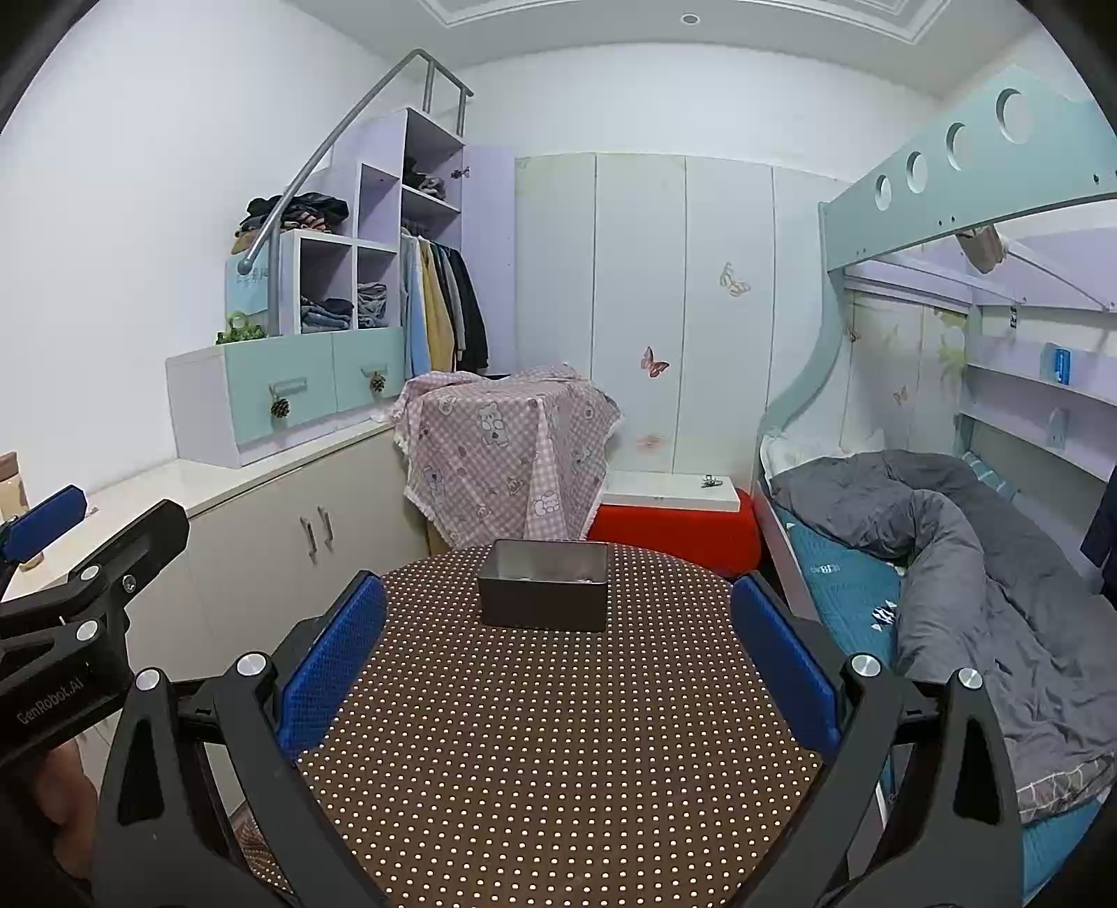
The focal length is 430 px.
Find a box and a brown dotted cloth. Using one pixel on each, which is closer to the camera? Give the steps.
Box: at (537, 584), depth ~ 43.5 cm
Brown dotted cloth: at (630, 764), depth ~ 27.8 cm
Depths: 27.8 < 43.5
Closer: brown dotted cloth
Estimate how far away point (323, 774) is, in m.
0.240
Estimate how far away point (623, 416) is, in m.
1.883
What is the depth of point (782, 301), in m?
1.571
